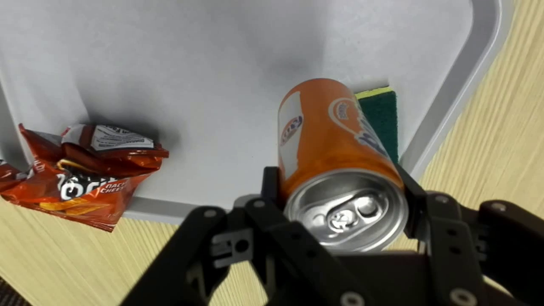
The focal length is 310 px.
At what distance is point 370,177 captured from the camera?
126 mm

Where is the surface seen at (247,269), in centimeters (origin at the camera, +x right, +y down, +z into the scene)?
(-3.6, 16.1, 43.1)

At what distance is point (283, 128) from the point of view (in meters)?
0.172

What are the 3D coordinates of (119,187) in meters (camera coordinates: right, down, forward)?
(-0.130, 0.029, 0.263)

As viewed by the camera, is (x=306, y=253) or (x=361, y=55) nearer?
(x=306, y=253)

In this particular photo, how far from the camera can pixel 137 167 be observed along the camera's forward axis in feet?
0.885

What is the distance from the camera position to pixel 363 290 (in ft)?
0.241

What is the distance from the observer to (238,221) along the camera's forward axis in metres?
0.121

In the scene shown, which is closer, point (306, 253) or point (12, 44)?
point (306, 253)

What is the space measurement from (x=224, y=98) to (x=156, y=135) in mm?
78

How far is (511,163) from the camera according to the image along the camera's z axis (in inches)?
12.50

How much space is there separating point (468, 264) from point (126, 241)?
0.400m

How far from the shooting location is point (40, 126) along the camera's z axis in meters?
0.282

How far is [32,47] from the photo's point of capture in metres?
0.244

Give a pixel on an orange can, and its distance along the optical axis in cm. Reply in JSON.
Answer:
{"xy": [327, 131], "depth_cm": 14.3}

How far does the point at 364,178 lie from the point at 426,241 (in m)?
0.032

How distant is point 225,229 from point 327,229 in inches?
1.85

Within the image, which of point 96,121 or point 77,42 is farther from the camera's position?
point 96,121
